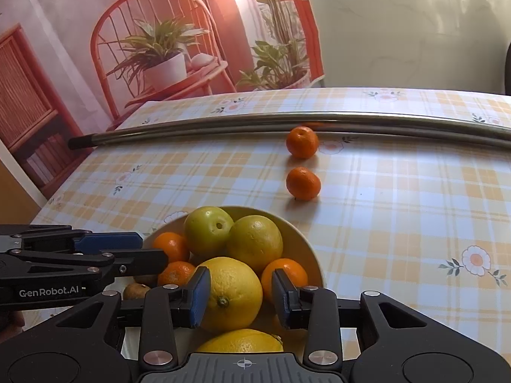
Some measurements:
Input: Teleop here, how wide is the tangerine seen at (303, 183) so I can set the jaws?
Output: I'd put it at 1.4 inches.
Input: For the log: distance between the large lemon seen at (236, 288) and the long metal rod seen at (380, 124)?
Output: Approximately 10.6 inches.
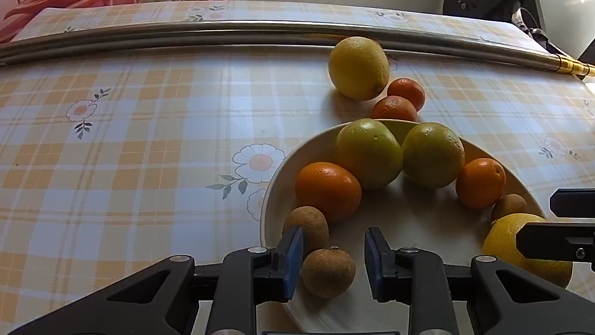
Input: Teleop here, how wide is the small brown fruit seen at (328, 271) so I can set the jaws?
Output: I'd put it at 1.1 inches.
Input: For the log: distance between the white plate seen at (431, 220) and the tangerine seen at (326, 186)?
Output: Approximately 3.3 inches.
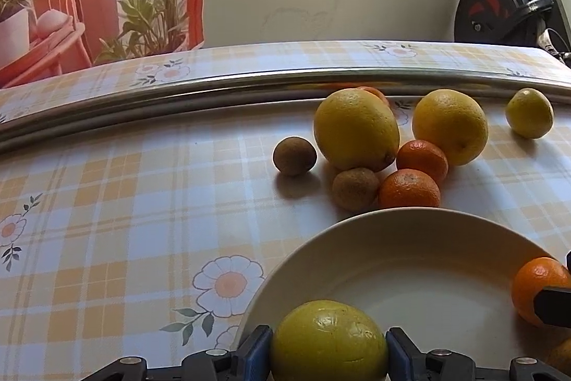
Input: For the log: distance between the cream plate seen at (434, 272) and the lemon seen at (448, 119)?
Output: Approximately 4.4 inches.
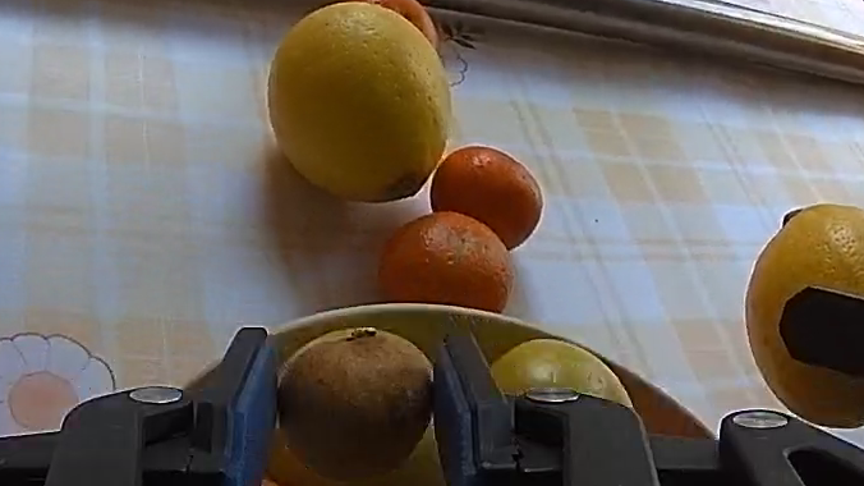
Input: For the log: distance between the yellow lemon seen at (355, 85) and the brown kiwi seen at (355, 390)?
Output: Approximately 5.7 inches.
